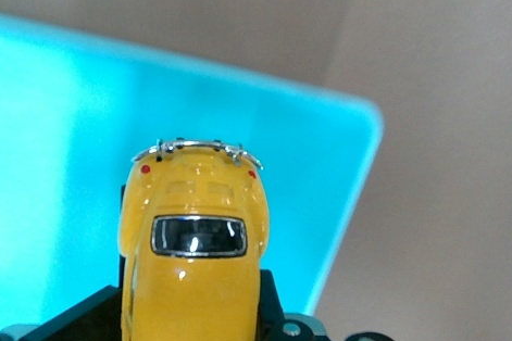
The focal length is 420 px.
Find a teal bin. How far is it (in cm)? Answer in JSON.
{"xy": [4, 125], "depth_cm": 21.5}
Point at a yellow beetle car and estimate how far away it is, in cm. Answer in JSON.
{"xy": [195, 212], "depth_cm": 11.5}
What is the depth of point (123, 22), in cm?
21.6
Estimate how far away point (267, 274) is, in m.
0.155
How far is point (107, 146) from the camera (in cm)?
23.0
